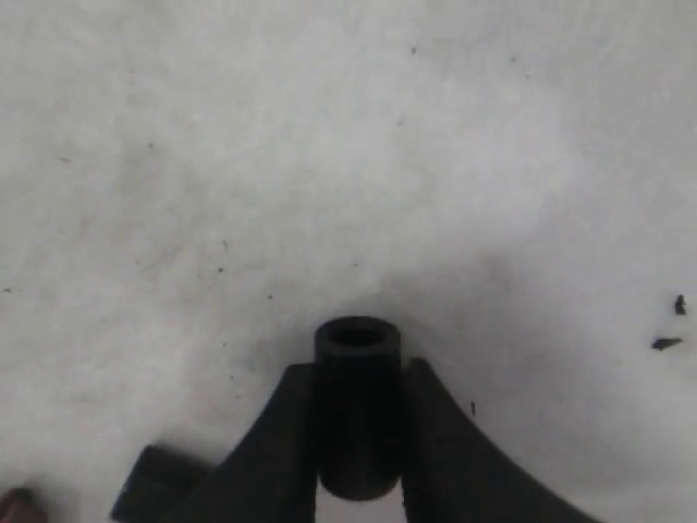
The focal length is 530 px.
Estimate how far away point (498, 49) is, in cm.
11.6
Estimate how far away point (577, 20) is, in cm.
11.5
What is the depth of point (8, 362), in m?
0.14
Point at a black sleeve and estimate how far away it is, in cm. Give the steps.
Pixel: (358, 418)
Edges: (358, 316), (358, 500)
Size in pixels = 500 - 316 = 184 px
True size: about 3.7 cm
Distance from the camera = focal length * true size / size in pixels = 530 * 3.7 / 184 = 10.7 cm
